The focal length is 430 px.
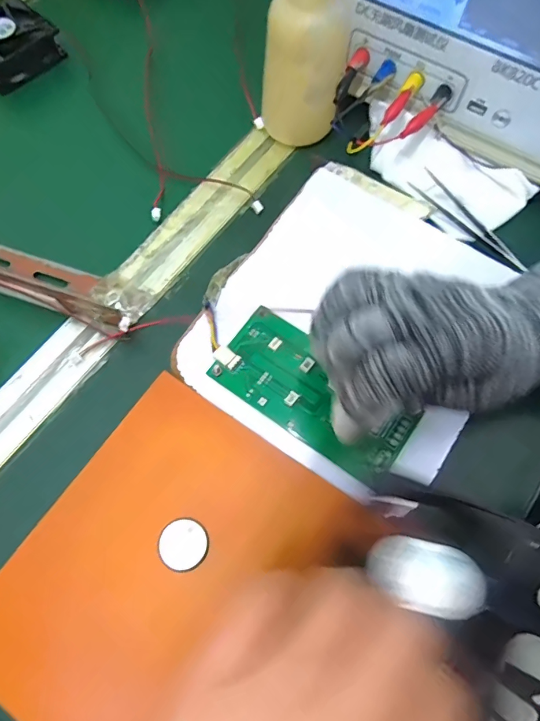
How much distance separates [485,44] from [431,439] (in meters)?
0.279

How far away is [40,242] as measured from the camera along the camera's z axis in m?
0.543

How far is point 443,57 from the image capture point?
0.347 metres

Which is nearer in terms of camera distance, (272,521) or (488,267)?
(272,521)

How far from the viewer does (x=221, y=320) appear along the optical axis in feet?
1.010

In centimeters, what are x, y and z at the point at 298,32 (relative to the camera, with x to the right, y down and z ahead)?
(1.9, -23.0, 32.5)

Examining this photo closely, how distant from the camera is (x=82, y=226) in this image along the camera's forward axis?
551mm

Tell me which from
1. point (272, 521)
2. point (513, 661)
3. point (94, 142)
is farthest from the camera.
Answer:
point (94, 142)

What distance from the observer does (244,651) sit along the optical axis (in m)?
0.125

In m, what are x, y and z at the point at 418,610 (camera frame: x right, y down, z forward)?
(0.058, 0.098, 0.165)

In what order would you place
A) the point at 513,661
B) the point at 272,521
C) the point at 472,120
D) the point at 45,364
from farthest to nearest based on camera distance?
the point at 472,120 → the point at 45,364 → the point at 272,521 → the point at 513,661

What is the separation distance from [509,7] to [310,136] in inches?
5.94

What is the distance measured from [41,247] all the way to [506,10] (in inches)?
20.05

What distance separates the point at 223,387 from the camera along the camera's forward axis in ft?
0.959

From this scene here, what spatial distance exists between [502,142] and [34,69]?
429 mm

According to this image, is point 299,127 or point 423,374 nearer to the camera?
point 423,374

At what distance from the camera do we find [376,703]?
0.114m

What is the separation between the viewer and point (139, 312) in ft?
1.089

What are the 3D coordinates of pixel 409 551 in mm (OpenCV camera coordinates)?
(58, 80, 178)

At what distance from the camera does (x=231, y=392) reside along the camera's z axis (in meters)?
0.291

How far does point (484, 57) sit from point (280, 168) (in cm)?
16.3

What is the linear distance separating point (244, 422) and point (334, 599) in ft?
0.521

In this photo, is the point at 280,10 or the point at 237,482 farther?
the point at 280,10
